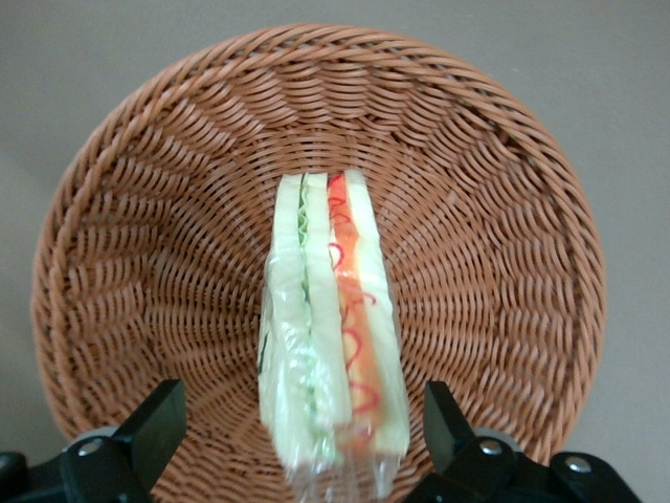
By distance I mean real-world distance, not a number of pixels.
The Euclidean distance from the point at x=262, y=386 to the point at x=273, y=344 measures 2.2 centimetres.
Depth comparison of the point at x=262, y=386 and the point at x=201, y=102: the farther is the point at x=201, y=102.
The estimated depth of the point at x=576, y=321 from the camera is 21.8 centimetres.
The point at x=470, y=340 has a depth from the camera of 25.5 centimetres.
Taking depth into account, the point at x=215, y=84 and the point at x=94, y=477 are 16.7 centimetres apart.
The depth of the point at x=273, y=344 is 16.0 centimetres.
The range from the camera to the point at x=94, y=477 is 9.3 centimetres.
The depth at the point at x=215, y=84 is 19.4 centimetres.
